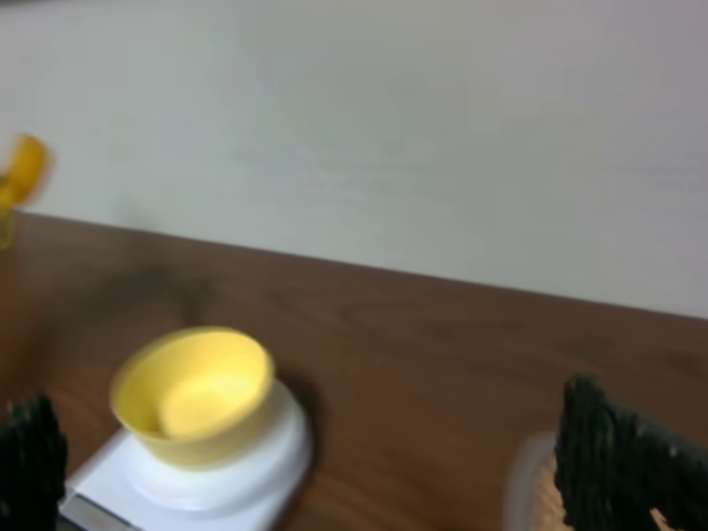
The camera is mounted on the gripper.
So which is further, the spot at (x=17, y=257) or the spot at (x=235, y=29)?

Probably the spot at (x=17, y=257).

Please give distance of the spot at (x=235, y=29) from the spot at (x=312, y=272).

That's roughly 12.2 in.

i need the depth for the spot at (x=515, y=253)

Looks like 23.3 in.

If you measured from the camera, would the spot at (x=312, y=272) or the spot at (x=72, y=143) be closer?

It looks like the spot at (x=312, y=272) is nearer.

